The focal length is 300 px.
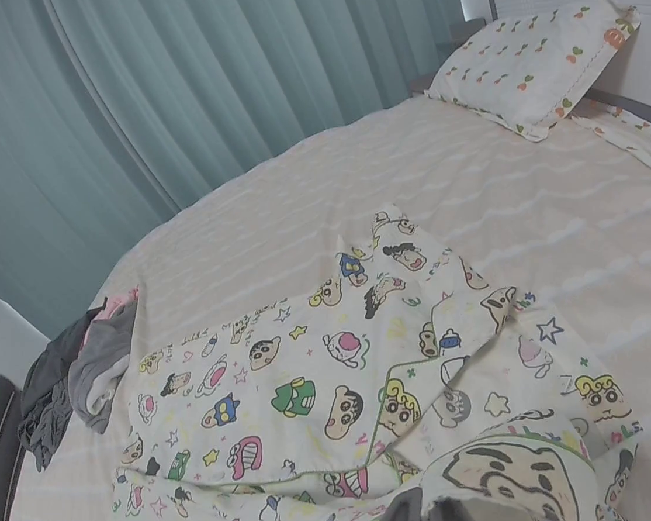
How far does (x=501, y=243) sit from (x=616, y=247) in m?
0.136

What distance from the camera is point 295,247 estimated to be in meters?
0.551

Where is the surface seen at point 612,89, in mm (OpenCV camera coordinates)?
(659, -492, 514)

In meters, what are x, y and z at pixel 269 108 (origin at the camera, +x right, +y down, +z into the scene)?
(-0.290, -0.725, 1.467)

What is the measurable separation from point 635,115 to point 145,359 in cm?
113.7

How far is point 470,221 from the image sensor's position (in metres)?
0.378

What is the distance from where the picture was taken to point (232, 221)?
0.873 meters

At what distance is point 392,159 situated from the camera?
67.9 centimetres

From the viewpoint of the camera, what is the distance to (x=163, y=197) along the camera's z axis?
1.624 metres

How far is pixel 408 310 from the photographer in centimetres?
28.8

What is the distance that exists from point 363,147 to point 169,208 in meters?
1.242

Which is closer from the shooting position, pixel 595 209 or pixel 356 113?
pixel 595 209

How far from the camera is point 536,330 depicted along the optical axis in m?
0.215

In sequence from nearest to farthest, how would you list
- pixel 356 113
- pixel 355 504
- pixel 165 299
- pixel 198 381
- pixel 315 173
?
pixel 355 504 < pixel 198 381 < pixel 165 299 < pixel 315 173 < pixel 356 113

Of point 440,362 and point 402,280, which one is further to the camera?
point 402,280

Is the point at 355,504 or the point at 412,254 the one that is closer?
the point at 355,504

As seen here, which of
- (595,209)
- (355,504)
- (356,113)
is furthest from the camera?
(356,113)

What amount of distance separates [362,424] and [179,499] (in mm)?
225

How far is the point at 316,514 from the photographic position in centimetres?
18.0

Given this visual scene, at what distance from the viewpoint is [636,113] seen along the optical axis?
0.453 metres

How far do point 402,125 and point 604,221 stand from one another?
69.7 cm

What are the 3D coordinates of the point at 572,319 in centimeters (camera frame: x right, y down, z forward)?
(21.8, 4.4, 20.7)

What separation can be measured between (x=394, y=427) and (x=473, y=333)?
0.345 feet
